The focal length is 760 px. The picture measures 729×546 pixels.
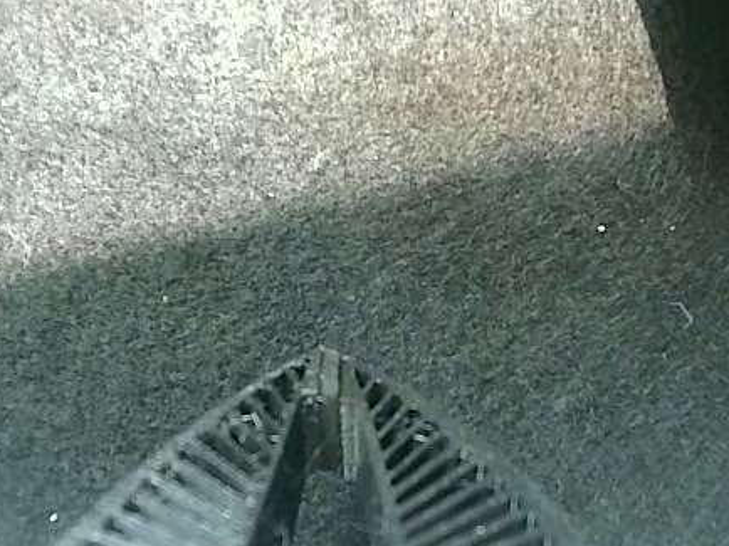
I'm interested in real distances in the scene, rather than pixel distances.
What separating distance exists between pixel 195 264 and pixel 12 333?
0.039 meters

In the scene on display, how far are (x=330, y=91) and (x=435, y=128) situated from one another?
0.022m

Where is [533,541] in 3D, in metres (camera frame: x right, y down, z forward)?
(0.019, 0.031, 0.088)

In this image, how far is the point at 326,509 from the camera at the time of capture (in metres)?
0.136

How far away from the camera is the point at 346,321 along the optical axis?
0.147 metres

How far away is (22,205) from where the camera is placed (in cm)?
15.5

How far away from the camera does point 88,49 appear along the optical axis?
15.6 centimetres

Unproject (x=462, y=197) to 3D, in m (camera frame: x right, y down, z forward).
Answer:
(0.019, -0.015, 0.147)

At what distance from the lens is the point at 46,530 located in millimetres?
142

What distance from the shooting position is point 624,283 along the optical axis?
143 mm

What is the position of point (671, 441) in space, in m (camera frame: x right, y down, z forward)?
(0.052, 0.029, 0.132)

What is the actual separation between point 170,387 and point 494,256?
0.068 m

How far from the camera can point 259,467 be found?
0.331ft

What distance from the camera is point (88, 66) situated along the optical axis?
0.156m

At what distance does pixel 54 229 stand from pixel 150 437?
0.046 metres

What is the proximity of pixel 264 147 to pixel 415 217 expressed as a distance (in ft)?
0.109

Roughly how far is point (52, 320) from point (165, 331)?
0.023 meters

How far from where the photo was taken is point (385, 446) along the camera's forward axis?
10.7 centimetres
